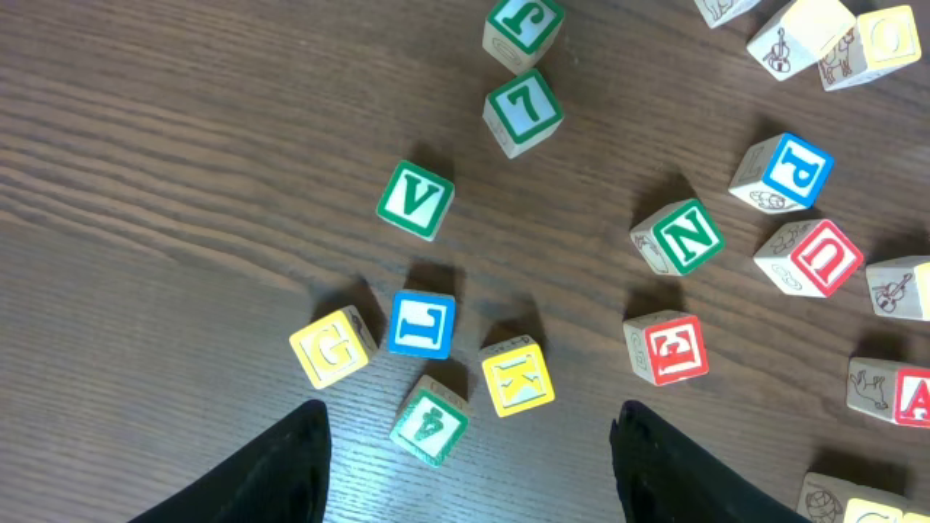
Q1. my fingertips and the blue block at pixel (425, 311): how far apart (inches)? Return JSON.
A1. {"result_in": 5.5}

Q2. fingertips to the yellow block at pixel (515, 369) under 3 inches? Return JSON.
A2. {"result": false}

